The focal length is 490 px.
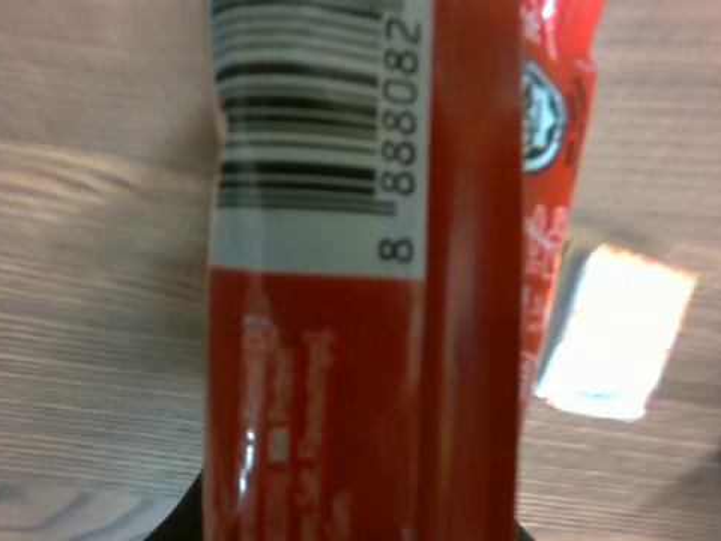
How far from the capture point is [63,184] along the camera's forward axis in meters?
0.21

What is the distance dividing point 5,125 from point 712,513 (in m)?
0.42

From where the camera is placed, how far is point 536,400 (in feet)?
0.87

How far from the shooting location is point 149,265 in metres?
0.22

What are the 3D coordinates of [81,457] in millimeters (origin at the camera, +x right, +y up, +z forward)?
(-137, -92, 227)

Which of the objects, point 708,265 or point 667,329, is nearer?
point 667,329

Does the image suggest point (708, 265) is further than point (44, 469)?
Yes

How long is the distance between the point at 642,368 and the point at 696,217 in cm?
8.9

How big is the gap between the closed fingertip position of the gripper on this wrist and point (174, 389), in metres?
0.16

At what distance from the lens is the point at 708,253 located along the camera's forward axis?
0.891 ft

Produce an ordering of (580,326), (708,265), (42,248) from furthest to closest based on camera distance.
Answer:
(708,265) → (580,326) → (42,248)

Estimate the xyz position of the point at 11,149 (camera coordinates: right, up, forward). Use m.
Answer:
(-0.158, 0.055, 0.207)

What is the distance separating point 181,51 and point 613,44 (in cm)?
21.0

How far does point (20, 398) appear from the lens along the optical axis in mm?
219

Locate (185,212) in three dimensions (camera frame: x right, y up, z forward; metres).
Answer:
(-0.082, 0.027, 0.223)

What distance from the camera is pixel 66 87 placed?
209mm

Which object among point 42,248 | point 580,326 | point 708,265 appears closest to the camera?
point 42,248

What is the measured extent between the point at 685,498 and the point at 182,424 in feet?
0.92

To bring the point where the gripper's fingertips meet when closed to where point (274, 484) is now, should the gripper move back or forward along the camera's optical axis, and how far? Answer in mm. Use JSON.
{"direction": "back", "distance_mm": 43}

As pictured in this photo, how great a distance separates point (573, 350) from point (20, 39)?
0.29m

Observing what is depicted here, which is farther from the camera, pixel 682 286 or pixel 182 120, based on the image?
pixel 682 286

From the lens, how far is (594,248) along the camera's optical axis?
25.8 centimetres

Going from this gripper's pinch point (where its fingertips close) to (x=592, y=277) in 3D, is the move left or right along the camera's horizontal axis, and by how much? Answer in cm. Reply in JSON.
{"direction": "right", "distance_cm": 11.9}

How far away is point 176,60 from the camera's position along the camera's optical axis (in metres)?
0.22

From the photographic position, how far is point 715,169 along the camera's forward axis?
267mm

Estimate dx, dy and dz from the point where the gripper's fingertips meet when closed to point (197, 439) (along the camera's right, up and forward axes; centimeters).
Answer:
(-7.3, -5.0, 14.1)

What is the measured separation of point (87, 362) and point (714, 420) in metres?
0.33
